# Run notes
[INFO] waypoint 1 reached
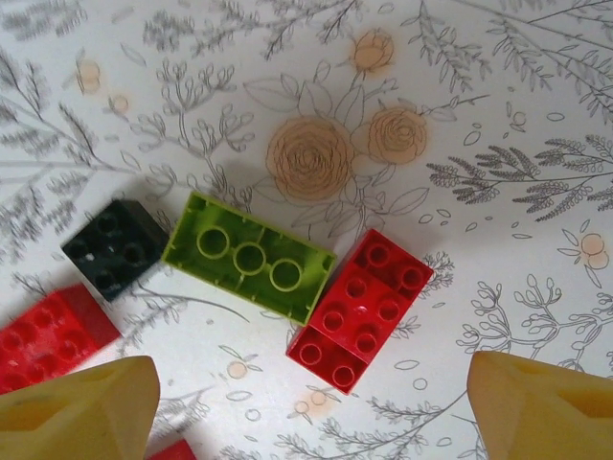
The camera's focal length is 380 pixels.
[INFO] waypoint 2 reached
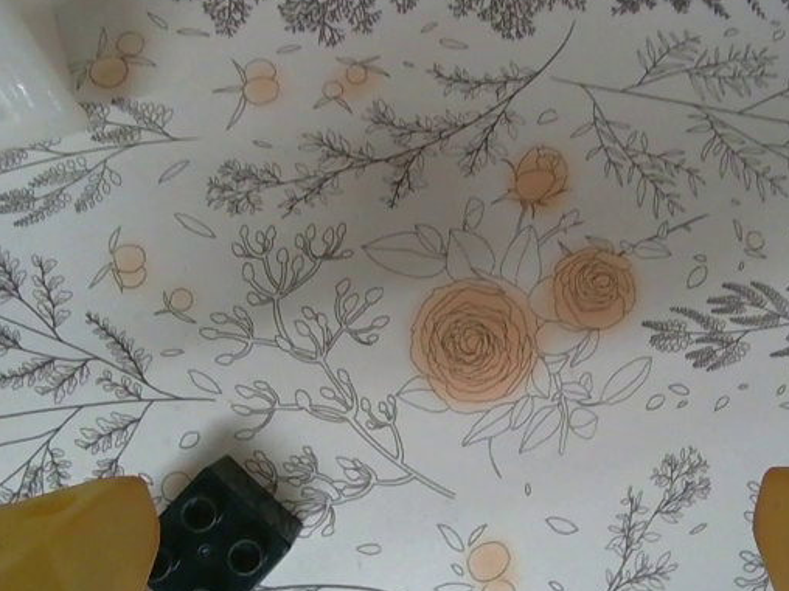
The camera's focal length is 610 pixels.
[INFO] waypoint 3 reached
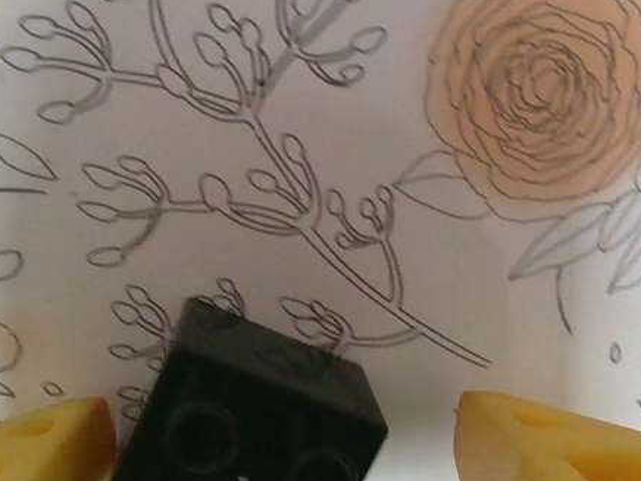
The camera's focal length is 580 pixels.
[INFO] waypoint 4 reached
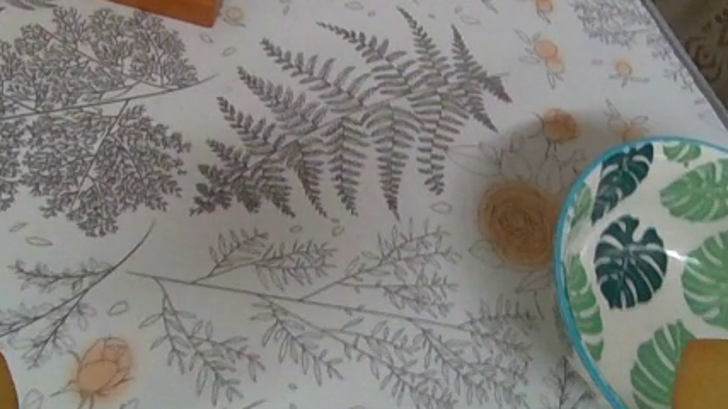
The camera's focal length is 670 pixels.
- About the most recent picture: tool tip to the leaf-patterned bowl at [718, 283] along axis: 144 mm
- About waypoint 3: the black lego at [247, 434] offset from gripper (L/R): left by 5 mm
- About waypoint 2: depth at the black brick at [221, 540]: 155 mm
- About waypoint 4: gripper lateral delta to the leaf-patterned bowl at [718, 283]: right by 154 mm
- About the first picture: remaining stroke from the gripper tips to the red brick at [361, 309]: 55 mm
